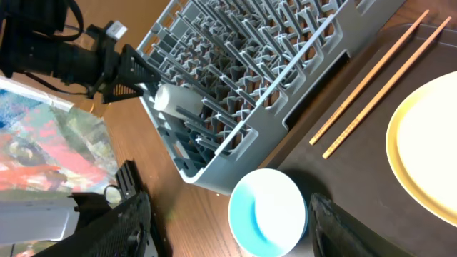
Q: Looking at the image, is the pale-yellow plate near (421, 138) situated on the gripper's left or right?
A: right
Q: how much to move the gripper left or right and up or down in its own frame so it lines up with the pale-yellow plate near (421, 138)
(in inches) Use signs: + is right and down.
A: 9.3, 2.3
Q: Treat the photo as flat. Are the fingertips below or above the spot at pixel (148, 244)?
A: Above
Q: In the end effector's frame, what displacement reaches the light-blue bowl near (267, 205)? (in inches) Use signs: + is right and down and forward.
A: 2.5, 7.6, 8.3
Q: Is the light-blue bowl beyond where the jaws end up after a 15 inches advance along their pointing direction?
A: No
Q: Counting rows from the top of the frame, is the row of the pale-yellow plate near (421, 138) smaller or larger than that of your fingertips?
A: Smaller
